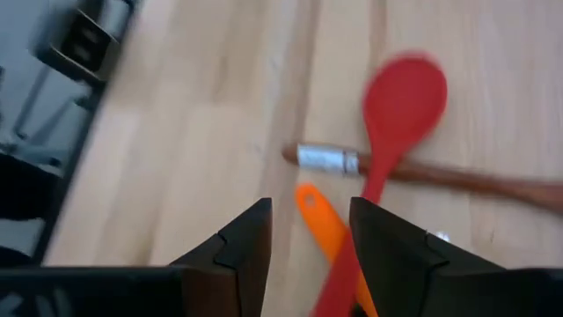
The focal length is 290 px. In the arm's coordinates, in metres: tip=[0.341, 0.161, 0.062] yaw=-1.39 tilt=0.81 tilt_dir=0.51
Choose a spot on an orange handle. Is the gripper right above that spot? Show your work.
Orange handle: at (325, 224)
Going straight down, the gripper lands at: (333, 230)
Offset right in the image ≈ -0.003 m
Offset up in the image ≈ 0.004 m
Image right, in the arm's axes = (cos(yaw), sin(yaw)) = (cos(-1.39), sin(-1.39)) = (0.180, -0.984)
Image up, in the arm's axes = (-sin(yaw), cos(yaw)) = (0.984, 0.180)
Move = offset right × image right + offset up × image up = -0.003 × (0.180, -0.984) + 0.004 × (0.984, 0.180) = (0.003, 0.004) m
Target = tip + move = (0.341, 0.161) + (0.003, 0.004) = (0.344, 0.165) m
Distance to move = √(0.003² + 0.004²) = 0.005 m
Lined up (within 0.02 m)? 0.005 < 0.02, so yes
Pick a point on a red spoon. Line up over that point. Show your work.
Red spoon: at (407, 91)
Going straight down, the gripper lands at: (333, 230)
Offset right in the image ≈ 0.049 m
Offset up in the image ≈ 0.073 m
Image right, in the arm's axes = (cos(yaw), sin(yaw)) = (cos(-1.39), sin(-1.39)) = (0.180, -0.984)
Image up, in the arm's axes = (-sin(yaw), cos(yaw)) = (0.984, 0.180)
Move = offset right × image right + offset up × image up = 0.049 × (0.180, -0.984) + 0.073 × (0.984, 0.180) = (0.081, -0.035) m
Target = tip + move = (0.341, 0.161) + (0.081, -0.035) = (0.422, 0.126) m
Distance to move = √(0.081² + (-0.035)²) = 0.088 m
Lined up to begin with (within 0.02 m)? 0.088 ≥ 0.02, so no
